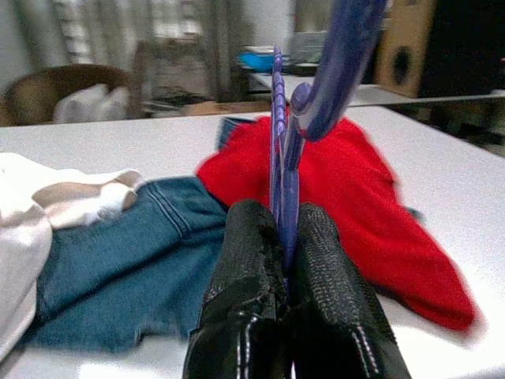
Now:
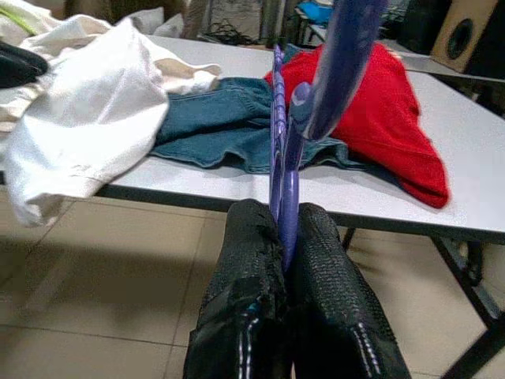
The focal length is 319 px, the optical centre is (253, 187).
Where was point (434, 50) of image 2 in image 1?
[380, 79]
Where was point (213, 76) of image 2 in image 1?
[126, 190]
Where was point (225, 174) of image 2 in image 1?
[148, 359]
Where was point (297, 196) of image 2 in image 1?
moved
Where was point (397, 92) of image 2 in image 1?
[365, 170]
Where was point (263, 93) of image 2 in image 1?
[198, 195]
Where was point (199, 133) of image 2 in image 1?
[110, 282]
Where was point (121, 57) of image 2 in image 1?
out of view
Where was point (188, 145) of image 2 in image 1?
[92, 312]
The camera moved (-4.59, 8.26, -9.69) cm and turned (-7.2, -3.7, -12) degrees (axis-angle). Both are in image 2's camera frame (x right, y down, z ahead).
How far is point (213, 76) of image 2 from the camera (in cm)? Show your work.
In image 1: (126, 190)
Lens distortion: small
Without the rotation = (126, 190) rotated by (7.2, 3.7, 12) degrees = (154, 126)
Disparity in x = 154 − 213 = -59 px
Pixels from centre = 154 − 253 = -99 px
Depth = (focal length × move right − pixels from centre × move ahead) / disparity = (319 × (-4.59) − (-99) × (-9.69)) / (-59) = (-1464.21 − 959.31) / (-59) = -2423.52 / (-59) = 41.1 cm
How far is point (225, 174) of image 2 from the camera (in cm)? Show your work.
In image 1: (148, 359)
Lens distortion: small
Without the rotation = (148, 359) rotated by (7.2, 3.7, 12) degrees = (148, 286)
Disparity in y = 286 − 174 = 112 px
Pixels from centre = 286 − 187 = 99 px
Depth = (focal length × move down − pixels from centre × move ahead) / disparity = (319 × 8.26 − 99 × (-9.69)) / 112 = (2634.94 − (-959.31)) / 112 = 3594.25 / 112 = 32.1 cm
